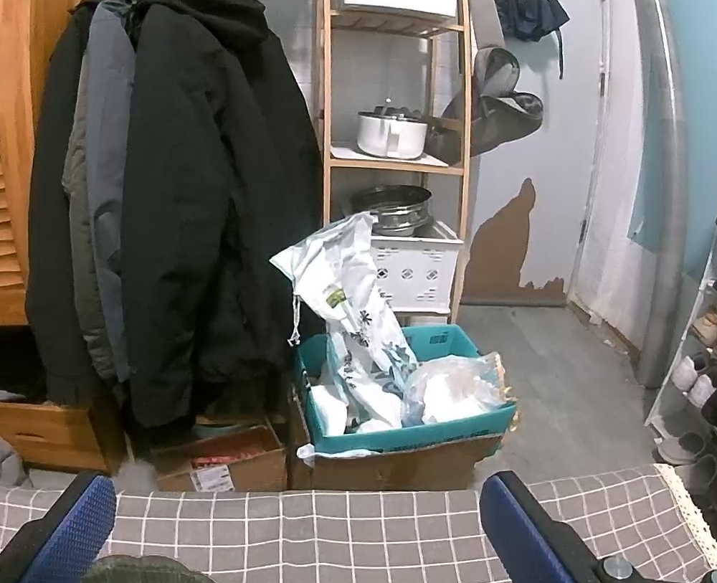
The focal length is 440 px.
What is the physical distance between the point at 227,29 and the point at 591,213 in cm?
177.7

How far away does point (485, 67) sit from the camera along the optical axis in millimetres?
868

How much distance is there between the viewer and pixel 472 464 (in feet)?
2.46

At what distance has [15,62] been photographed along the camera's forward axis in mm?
486

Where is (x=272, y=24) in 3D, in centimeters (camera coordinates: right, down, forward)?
(-19.2, -69.3, 96.6)

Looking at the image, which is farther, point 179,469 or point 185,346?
point 179,469

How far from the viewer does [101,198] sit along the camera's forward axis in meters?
0.55

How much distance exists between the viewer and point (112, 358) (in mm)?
639

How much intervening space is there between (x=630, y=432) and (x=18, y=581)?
5.163 ft

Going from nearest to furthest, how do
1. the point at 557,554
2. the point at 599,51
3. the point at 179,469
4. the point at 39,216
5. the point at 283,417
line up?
the point at 557,554 → the point at 39,216 → the point at 179,469 → the point at 283,417 → the point at 599,51

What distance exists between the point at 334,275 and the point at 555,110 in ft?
4.97

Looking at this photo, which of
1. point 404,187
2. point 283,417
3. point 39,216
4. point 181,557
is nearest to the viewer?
point 181,557

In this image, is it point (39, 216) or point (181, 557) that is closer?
point (181, 557)

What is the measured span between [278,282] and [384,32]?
742 millimetres

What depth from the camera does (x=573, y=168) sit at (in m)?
1.76

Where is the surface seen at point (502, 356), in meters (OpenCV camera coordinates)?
(0.547, 0.228, 1.582)

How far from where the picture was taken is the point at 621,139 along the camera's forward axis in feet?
5.26

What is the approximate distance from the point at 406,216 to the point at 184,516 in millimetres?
775

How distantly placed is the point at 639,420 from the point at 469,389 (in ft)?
3.28

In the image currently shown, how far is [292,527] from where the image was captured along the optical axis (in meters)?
0.44

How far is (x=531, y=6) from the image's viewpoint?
1.29 metres

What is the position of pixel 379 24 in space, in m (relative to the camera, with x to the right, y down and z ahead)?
(0.069, -0.615, 0.877)
